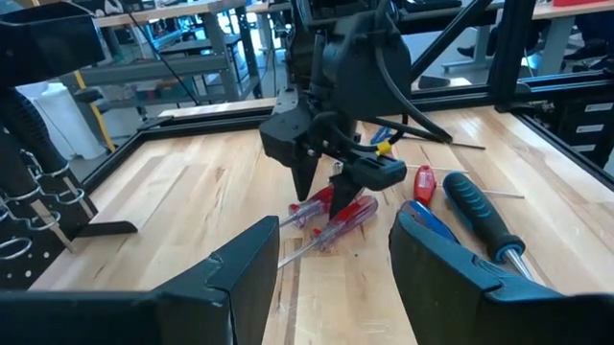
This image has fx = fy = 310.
**Question:** What planar move lines the claw up with the silver shaft seen at x=512, y=258, no forward motion?
**Answer:** 17.4 cm to the right, 11.1 cm down

**Question:** Side offset from my fingertips to the black-handled screwdriver seen at x=474, y=209?
**Answer:** 16.0 cm to the right

**Question:** how much further forward from fingertips to the silver shaft seen at x=512, y=258
**Answer:** 14.1 cm

**Question:** How far away along the pointing direction is the black-handled screwdriver seen at x=474, y=209 from the gripper fingertips?
**Answer:** 19.3 cm

